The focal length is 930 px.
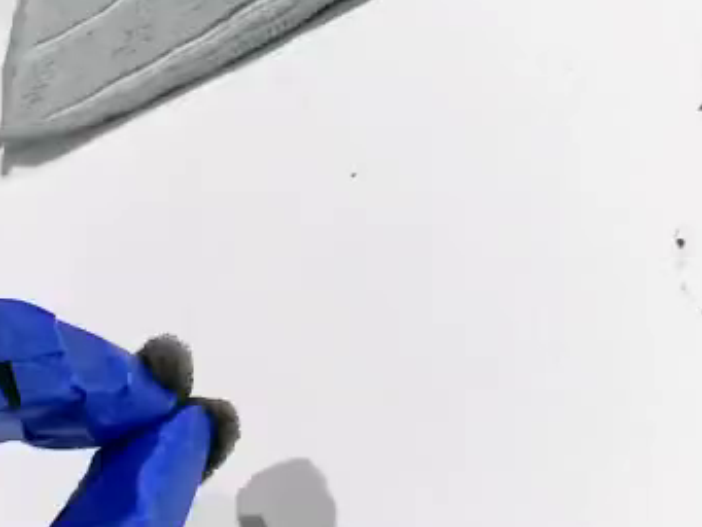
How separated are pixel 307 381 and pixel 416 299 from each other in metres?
0.025

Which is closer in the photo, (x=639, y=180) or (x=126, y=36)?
(x=639, y=180)

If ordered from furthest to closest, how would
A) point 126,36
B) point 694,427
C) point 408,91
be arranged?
point 126,36, point 408,91, point 694,427

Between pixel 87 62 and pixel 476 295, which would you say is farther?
pixel 87 62

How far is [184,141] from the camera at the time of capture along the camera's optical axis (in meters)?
0.204

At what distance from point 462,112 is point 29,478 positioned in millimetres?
118

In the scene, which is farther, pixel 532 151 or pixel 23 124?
pixel 23 124

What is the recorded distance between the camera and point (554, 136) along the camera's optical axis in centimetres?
14.3

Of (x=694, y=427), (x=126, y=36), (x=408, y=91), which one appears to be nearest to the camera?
(x=694, y=427)

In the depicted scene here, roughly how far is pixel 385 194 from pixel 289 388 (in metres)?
0.038

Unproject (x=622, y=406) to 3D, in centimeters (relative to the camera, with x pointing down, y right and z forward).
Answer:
(1.9, 3.6, 12.5)

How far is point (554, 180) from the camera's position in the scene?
14.1cm

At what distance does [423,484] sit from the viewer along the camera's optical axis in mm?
139

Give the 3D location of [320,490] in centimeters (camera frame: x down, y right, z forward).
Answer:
(3.7, -0.5, 15.0)

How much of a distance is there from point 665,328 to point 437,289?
0.037 m

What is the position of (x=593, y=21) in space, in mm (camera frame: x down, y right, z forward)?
(-36, 36, 145)

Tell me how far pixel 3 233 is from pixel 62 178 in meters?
0.026

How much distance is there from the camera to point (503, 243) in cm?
14.4

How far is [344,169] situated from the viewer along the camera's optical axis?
0.170 metres

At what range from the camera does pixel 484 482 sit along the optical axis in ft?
0.435

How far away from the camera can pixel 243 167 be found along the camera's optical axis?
188 millimetres

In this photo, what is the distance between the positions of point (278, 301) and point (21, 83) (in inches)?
5.01

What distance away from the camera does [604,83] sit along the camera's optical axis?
0.462 feet
